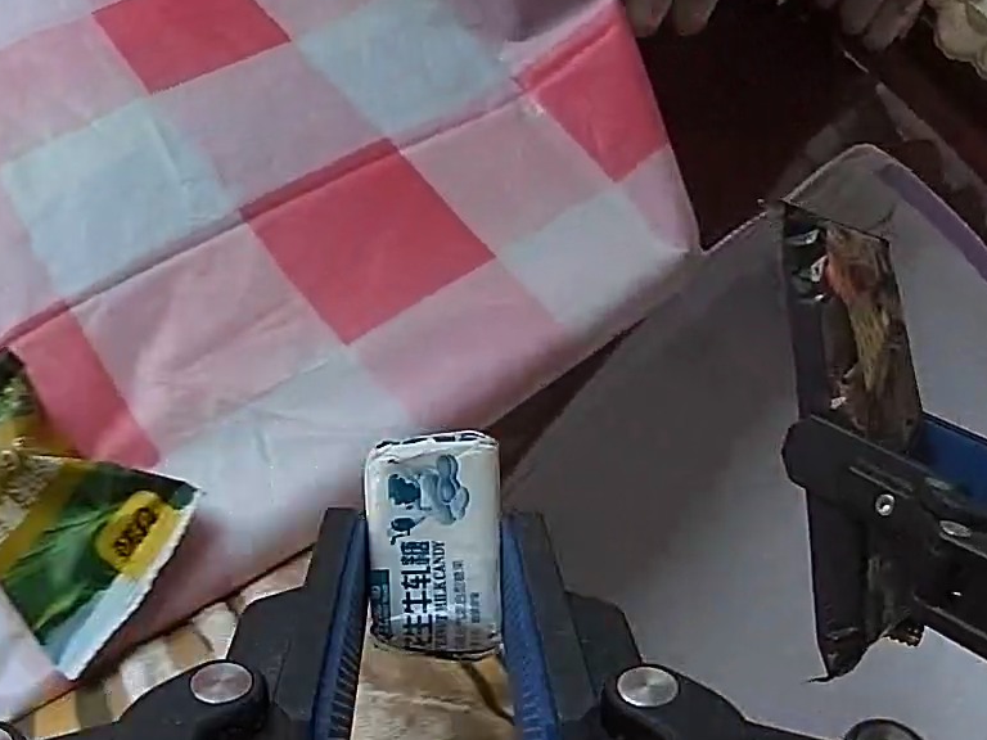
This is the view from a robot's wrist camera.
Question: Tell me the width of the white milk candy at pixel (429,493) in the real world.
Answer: The white milk candy at pixel (429,493): about 1.9 centimetres.

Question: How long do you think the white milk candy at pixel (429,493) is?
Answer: That's around 3.3 centimetres.

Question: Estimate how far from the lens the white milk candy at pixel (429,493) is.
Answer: Maybe 11.8 centimetres.

